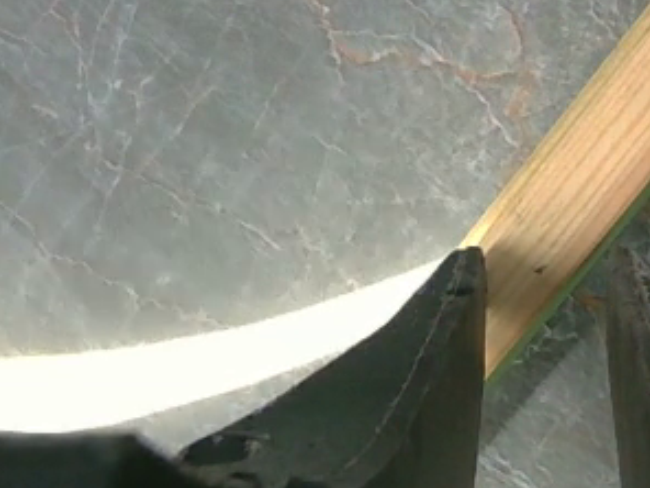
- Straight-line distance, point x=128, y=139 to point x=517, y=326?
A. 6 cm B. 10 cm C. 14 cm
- B
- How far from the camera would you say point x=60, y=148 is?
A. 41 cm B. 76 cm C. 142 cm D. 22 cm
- D
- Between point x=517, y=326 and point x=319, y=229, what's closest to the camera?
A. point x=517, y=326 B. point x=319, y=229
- A
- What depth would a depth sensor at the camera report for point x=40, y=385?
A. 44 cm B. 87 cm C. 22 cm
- C
